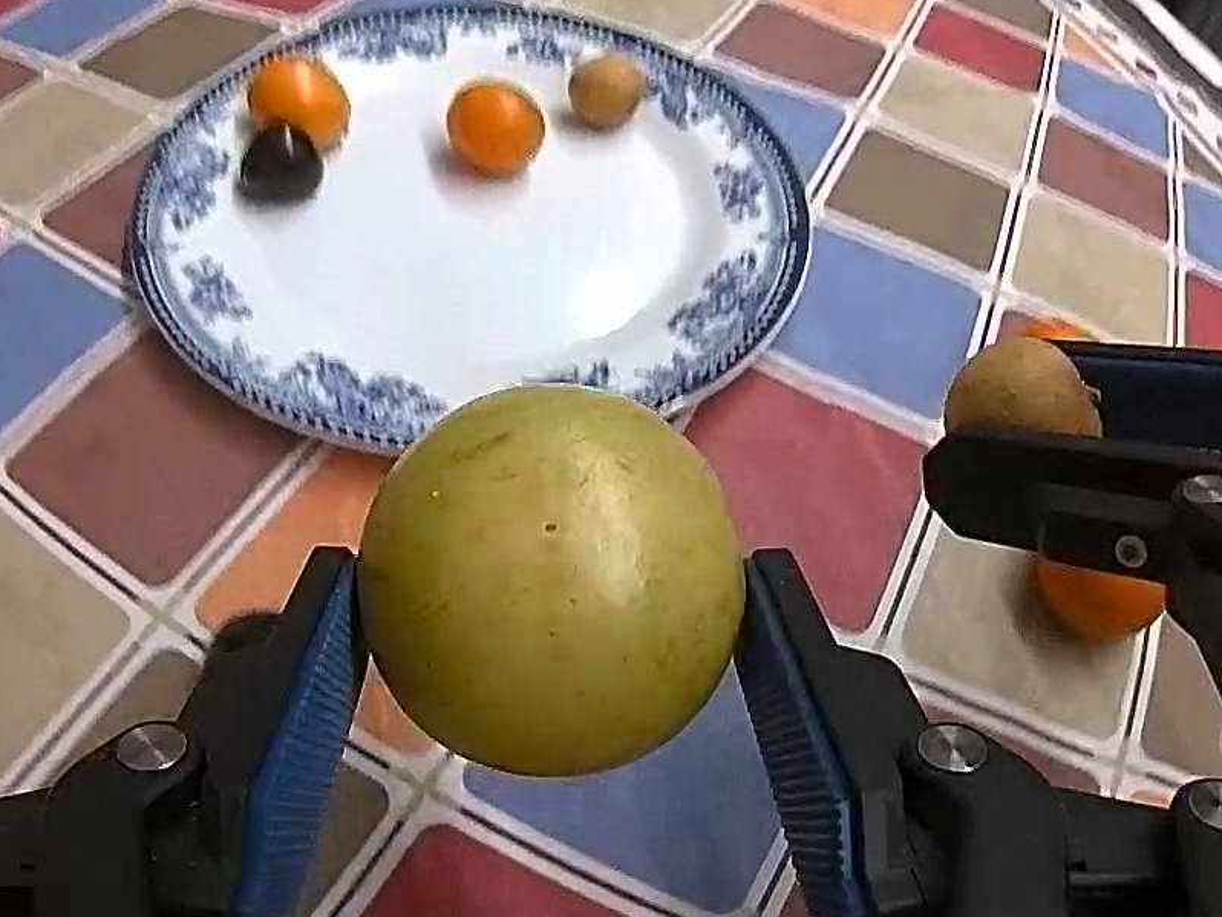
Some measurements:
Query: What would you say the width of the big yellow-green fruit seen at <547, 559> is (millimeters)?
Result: 45mm
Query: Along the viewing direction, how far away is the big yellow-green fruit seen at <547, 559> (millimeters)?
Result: 98mm
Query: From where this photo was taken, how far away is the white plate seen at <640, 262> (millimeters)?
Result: 296mm
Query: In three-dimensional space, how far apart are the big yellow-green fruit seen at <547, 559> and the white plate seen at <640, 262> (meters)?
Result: 0.205m
